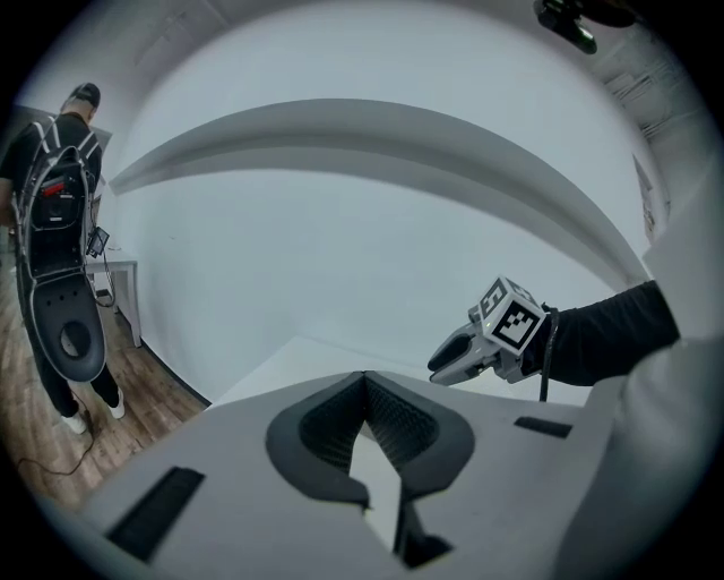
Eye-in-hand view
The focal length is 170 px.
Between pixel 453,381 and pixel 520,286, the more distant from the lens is pixel 520,286.
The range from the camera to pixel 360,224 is 496 mm.
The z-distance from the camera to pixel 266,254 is 550 mm.
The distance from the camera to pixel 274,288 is 564 mm.
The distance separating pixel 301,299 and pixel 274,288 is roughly 113 mm.
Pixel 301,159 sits 487 mm from the camera.
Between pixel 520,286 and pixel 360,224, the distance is 578 mm.
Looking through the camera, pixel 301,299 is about 556 mm away.
